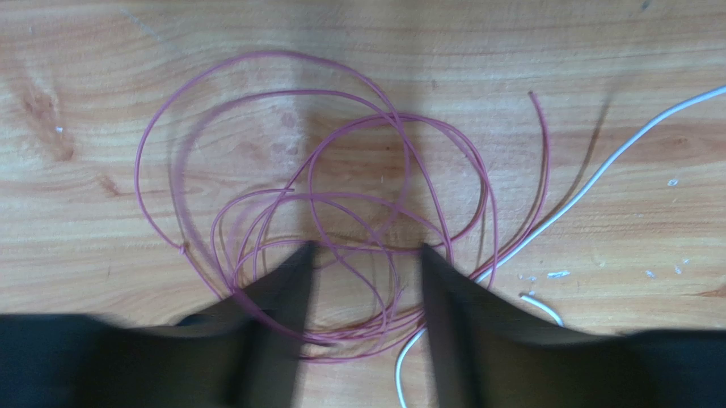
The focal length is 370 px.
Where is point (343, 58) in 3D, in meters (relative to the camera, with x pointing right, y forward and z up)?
(-0.008, 0.125, 0.051)

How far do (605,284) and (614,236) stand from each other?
23 mm

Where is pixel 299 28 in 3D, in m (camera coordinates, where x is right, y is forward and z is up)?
(-0.023, 0.122, 0.060)

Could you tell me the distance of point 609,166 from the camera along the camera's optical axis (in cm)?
13.6

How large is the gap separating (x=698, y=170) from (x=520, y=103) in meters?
0.07

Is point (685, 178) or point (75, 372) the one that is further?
point (685, 178)

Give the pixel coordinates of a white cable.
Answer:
(600, 171)

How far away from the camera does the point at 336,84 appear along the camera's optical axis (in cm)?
12.9

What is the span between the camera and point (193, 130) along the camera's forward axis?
0.14 metres

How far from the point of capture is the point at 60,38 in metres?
0.13

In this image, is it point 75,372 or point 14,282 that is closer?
point 75,372

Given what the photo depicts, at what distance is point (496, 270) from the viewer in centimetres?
15.4

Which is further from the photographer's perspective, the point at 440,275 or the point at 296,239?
the point at 296,239

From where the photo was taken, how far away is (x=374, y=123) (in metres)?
0.13

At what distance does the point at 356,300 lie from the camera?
0.532 feet

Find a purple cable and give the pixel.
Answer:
[400, 119]

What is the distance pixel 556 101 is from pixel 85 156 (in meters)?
0.18

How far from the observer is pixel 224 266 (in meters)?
0.16

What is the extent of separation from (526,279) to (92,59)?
18.6 cm
